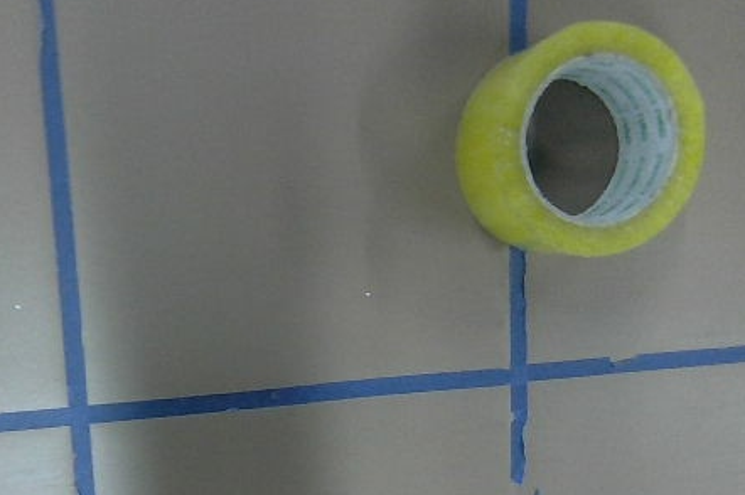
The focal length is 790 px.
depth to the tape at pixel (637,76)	37.8 cm
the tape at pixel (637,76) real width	11.6 cm
